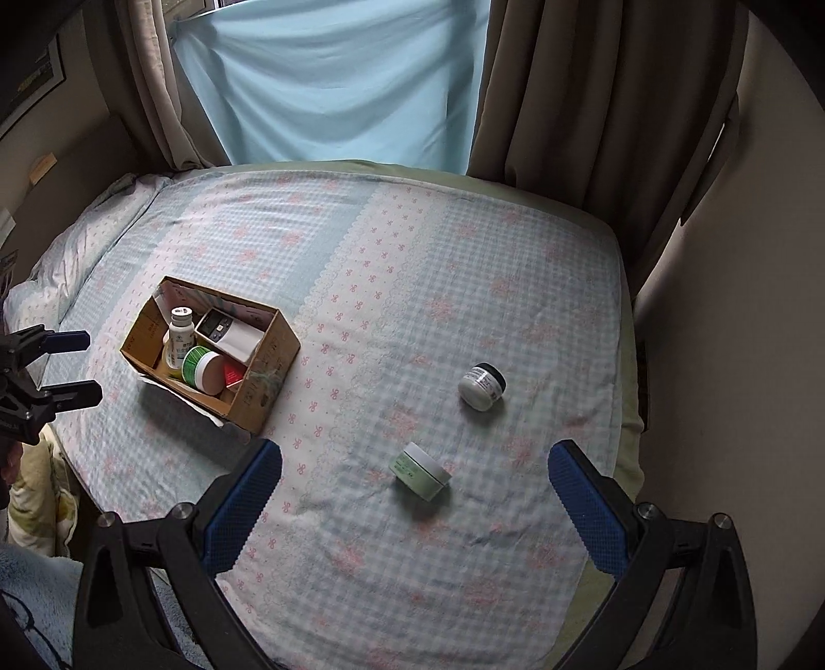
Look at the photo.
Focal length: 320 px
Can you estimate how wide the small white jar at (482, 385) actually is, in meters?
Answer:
0.059 meters
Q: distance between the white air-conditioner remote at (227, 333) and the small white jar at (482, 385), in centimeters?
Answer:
39.0 centimeters
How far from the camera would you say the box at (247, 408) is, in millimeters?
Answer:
385 millimeters
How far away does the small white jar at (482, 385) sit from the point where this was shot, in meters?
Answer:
0.402 meters
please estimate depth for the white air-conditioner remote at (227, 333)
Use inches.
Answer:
17.3 inches
